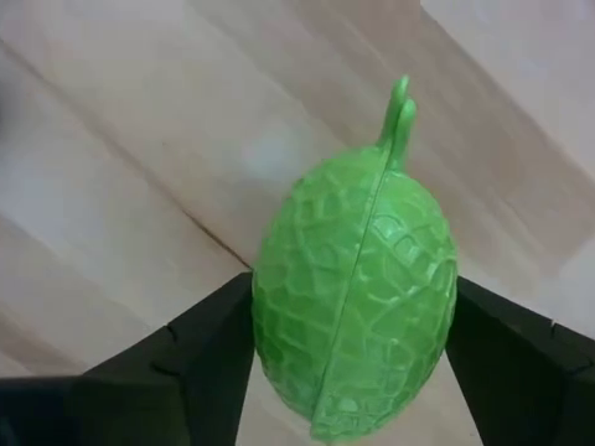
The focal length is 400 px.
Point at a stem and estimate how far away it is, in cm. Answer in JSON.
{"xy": [394, 118], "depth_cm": 9.2}
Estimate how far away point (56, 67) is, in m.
0.120
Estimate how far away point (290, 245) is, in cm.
8.7
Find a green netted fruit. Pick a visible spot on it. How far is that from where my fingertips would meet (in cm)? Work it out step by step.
Where the fingertips would meet: pixel (357, 289), depth ≈ 10.9 cm
Green netted fruit: pixel (353, 297), depth ≈ 7.9 cm
Ahead = object depth − fingertip depth = 7.9 − 10.9 = -3.0 cm
Right of the fingertips ≈ -0.4 cm
Down from the fingertips ≈ -0.3 cm
Straight-line distance = √(ahead² + right² + down²) = √((-3.0)² + (-0.4)² + (-0.3)²) = 3.0 cm
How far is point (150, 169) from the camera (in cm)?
12.6
